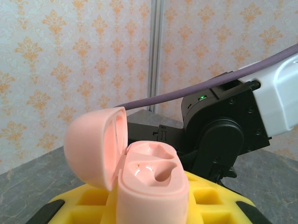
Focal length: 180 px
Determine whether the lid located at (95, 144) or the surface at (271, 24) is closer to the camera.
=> lid located at (95, 144)
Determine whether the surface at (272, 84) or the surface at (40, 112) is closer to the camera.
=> surface at (272, 84)
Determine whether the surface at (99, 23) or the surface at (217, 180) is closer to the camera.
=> surface at (217, 180)
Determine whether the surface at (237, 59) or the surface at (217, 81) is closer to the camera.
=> surface at (217, 81)
